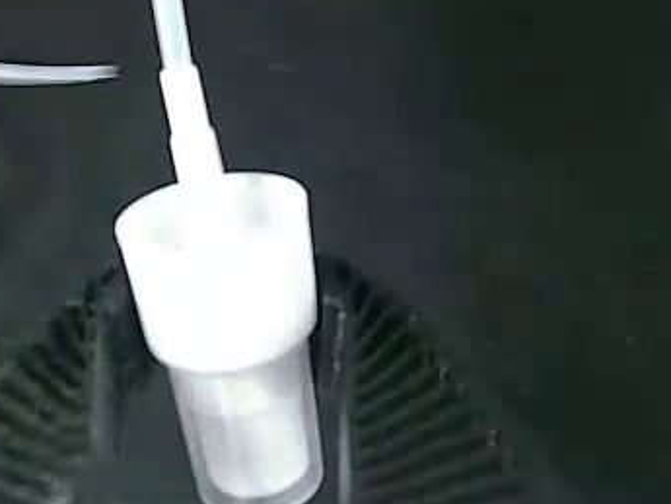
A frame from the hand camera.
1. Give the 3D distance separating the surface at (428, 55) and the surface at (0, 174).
roughly 10.4 centimetres
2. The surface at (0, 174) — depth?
Estimated at 20.1 centimetres.
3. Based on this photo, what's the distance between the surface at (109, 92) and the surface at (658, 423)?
They're about 15.4 centimetres apart.
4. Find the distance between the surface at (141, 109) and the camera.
Around 20.3 centimetres.
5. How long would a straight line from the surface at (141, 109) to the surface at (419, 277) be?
Roughly 7.7 centimetres in a straight line.
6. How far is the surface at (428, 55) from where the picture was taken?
Roughly 20.7 centimetres.
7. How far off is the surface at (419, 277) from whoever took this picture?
That's 21.5 centimetres.
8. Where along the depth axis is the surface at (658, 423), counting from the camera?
The camera is 22.5 centimetres from the surface at (658, 423).
